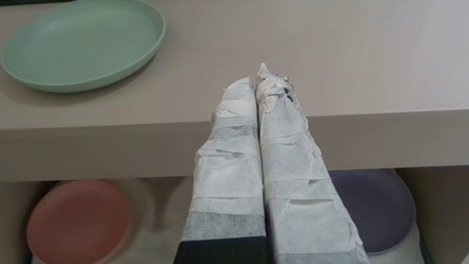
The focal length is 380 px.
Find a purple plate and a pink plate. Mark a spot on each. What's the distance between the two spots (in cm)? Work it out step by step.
Purple plate: at (374, 208), depth ≈ 71.4 cm
Pink plate: at (79, 224), depth ≈ 74.6 cm
Offset across the image ≈ 56.8 cm
Depth offset = 74.6 − 71.4 = 3.2 cm
Straight-line distance = √(offset across the image² + depth offset²) = √(56.8² + 3.2²) = 56.9 cm
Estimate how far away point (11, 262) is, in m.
0.695
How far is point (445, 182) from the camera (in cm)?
61.9
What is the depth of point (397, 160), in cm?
40.5
